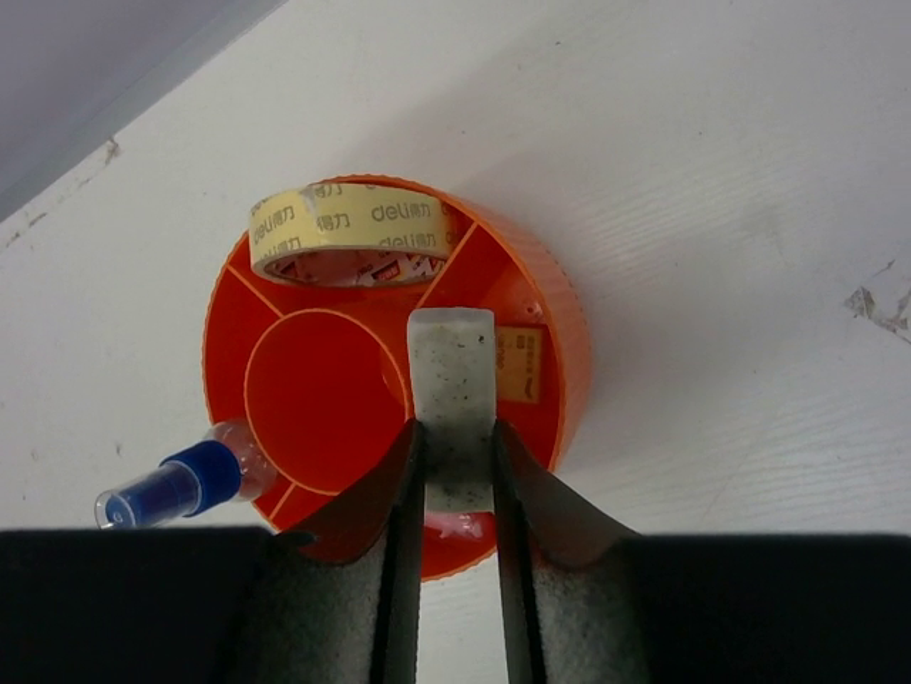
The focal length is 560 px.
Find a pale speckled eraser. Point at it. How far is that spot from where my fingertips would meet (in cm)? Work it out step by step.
Where the fingertips would meet: at (461, 418), depth ≈ 14.9 cm
Pale speckled eraser: at (450, 341), depth ≈ 13.6 cm
Forward = object depth − fingertip depth = 13.6 − 14.9 = -1.3 cm
Right of the fingertips ≈ -0.3 cm
Down from the fingertips ≈ -2.0 cm
Straight-line distance = √(forward² + right² + down²) = √((-1.3)² + (-0.3)² + (-2.0)²) = 2.4 cm
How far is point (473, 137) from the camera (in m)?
0.27
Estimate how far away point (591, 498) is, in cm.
27.5
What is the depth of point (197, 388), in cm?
35.2
